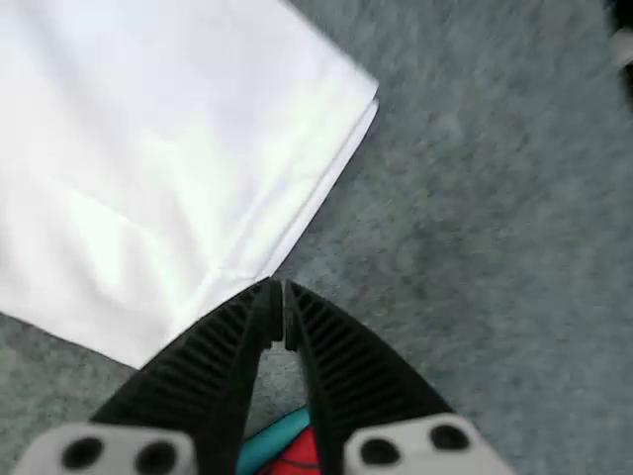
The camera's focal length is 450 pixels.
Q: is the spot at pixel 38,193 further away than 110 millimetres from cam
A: yes
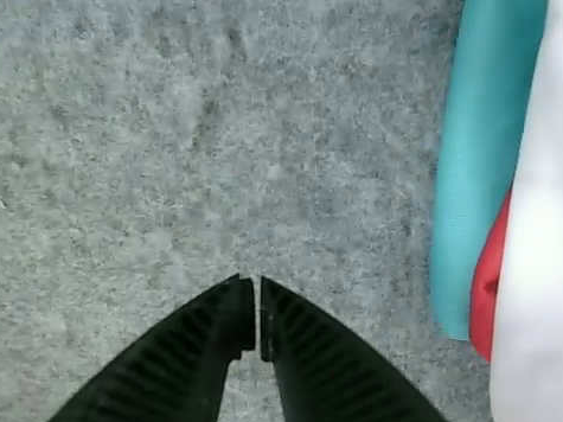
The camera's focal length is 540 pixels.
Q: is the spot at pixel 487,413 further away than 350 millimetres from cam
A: no
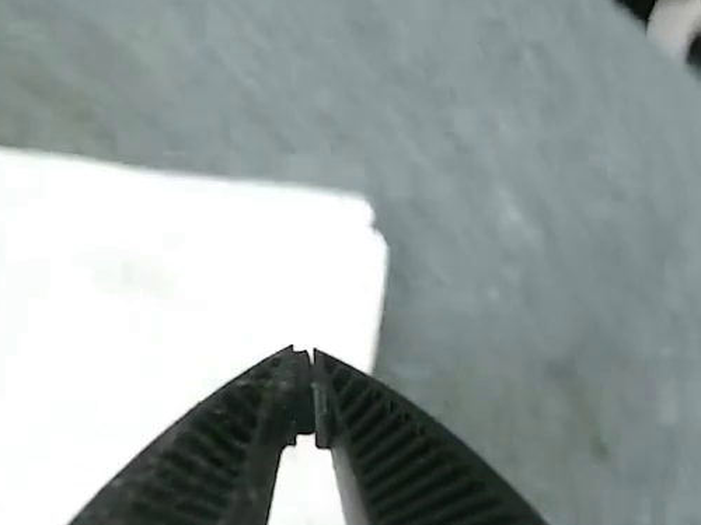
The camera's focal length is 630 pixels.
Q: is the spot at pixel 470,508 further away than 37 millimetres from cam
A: yes
